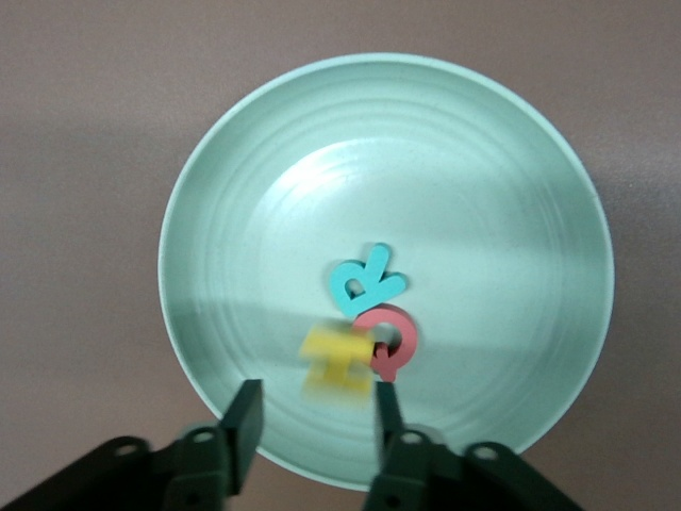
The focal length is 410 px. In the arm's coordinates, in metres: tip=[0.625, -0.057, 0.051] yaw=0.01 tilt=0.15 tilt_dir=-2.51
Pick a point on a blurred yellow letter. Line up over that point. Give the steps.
Blurred yellow letter: pixel (338, 359)
Spot straight below the gripper: (332, 372)
Offset right in the picture ≈ 0.003 m
Offset up in the picture ≈ 0.006 m
Picture right, in the arm's axes = (cos(yaw), sin(yaw)) = (cos(0.01), sin(0.01)) = (1.000, 0.010)
Picture up, in the arm's axes = (-sin(yaw), cos(yaw)) = (-0.010, 1.000)
Move = offset right × picture right + offset up × picture up = 0.003 × (1.000, 0.010) + 0.006 × (-0.010, 1.000) = (0.003, 0.006) m
Goal = tip + move = (0.625, -0.057) + (0.003, 0.006) = (0.628, -0.051) m
Distance to move = √(0.003² + 0.006²) = 0.007 m
Lined up before the move (within 0.02 m)? 0.007 < 0.02, so yes
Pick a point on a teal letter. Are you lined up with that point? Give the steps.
Teal letter: pixel (364, 282)
Spot straight below the gripper: (332, 372)
Offset right in the picture ≈ 0.015 m
Offset up in the picture ≈ 0.045 m
Picture right, in the arm's axes = (cos(yaw), sin(yaw)) = (cos(0.01), sin(0.01)) = (1.000, 0.010)
Picture up, in the arm's axes = (-sin(yaw), cos(yaw)) = (-0.010, 1.000)
Move = offset right × picture right + offset up × picture up = 0.015 × (1.000, 0.010) + 0.045 × (-0.010, 1.000) = (0.015, 0.045) m
Goal = tip + move = (0.625, -0.057) + (0.015, 0.045) = (0.640, -0.012) m
Distance to move = √(0.015² + 0.045²) = 0.047 m
Lined up (within 0.02 m)? 0.047 ≥ 0.02, so no
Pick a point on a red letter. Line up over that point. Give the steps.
Red letter: pixel (388, 341)
Spot straight below the gripper: (332, 372)
Offset right in the picture ≈ 0.027 m
Offset up in the picture ≈ 0.014 m
Picture right, in the arm's axes = (cos(yaw), sin(yaw)) = (cos(0.01), sin(0.01)) = (1.000, 0.010)
Picture up, in the arm's axes = (-sin(yaw), cos(yaw)) = (-0.010, 1.000)
Move = offset right × picture right + offset up × picture up = 0.027 × (1.000, 0.010) + 0.014 × (-0.010, 1.000) = (0.027, 0.014) m
Goal = tip + move = (0.625, -0.057) + (0.027, 0.014) = (0.652, -0.043) m
Distance to move = √(0.027² + 0.014²) = 0.030 m
Lined up before the move (within 0.02 m)? 0.030 ≥ 0.02, so no
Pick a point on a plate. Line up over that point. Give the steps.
Plate: pixel (479, 192)
Spot straight below the gripper: (332, 372)
Offset right in the picture ≈ 0.068 m
Offset up in the picture ≈ 0.086 m
Picture right, in the arm's axes = (cos(yaw), sin(yaw)) = (cos(0.01), sin(0.01)) = (1.000, 0.010)
Picture up, in the arm's axes = (-sin(yaw), cos(yaw)) = (-0.010, 1.000)
Move = offset right × picture right + offset up × picture up = 0.068 × (1.000, 0.010) + 0.086 × (-0.010, 1.000) = (0.067, 0.087) m
Goal = tip + move = (0.625, -0.057) + (0.067, 0.087) = (0.692, 0.030) m
Distance to move = √(0.067² + 0.087²) = 0.110 m
Lined up before the move (within 0.02 m)? 0.110 ≥ 0.02, so no
